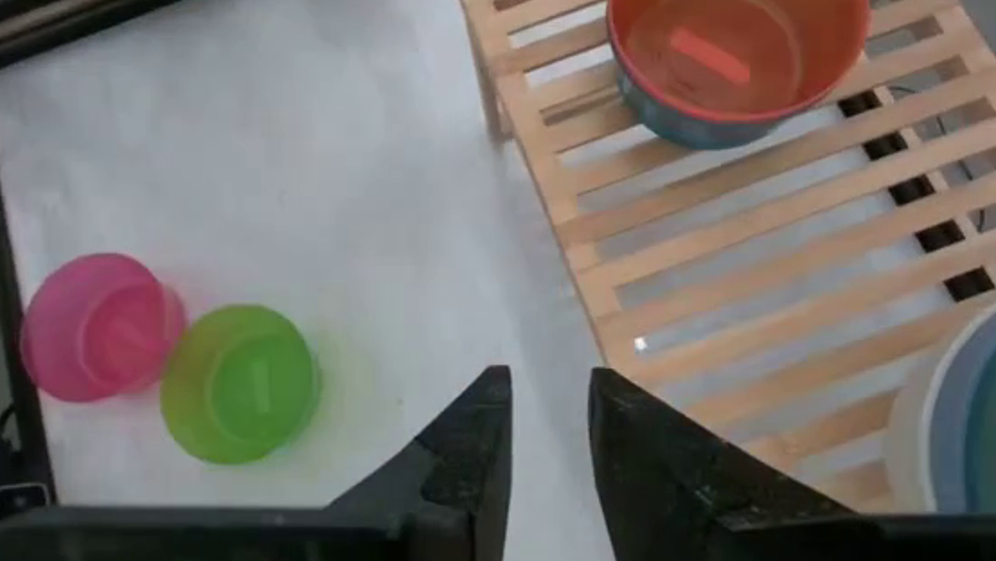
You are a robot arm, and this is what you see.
(1) Is the width of the pink bowl at 105,319 larger than 2 inches?
Solution: yep
(2) Is the lime green bowl at 241,378 too wide for the jaws at an opening of 8 inches?
Solution: nope
(3) From the pink bowl at 105,319, in which camera directions and by how much does the lime green bowl at 241,378 lie? Left/right, up/down, forward/back please. Give it in inches.
Solution: right: 4.8 inches, down: 1.9 inches, back: 0.6 inches
